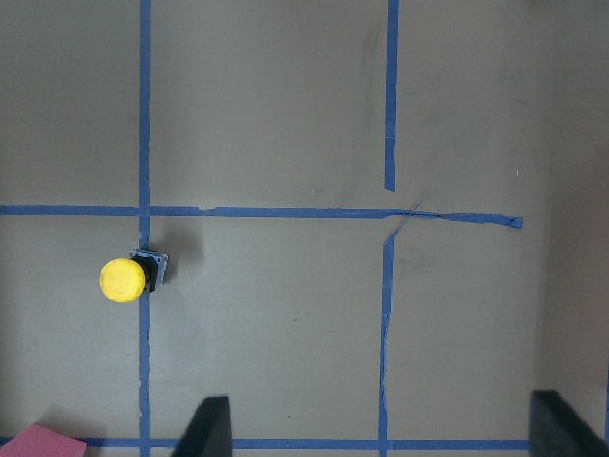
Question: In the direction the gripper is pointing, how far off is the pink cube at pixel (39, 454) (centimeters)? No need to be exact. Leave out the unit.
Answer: 28

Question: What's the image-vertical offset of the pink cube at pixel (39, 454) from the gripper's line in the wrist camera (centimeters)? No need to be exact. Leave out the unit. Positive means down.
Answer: 19

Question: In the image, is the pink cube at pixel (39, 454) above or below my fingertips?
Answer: below

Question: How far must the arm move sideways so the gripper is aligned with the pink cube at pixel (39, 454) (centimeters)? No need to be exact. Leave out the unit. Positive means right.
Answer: -30

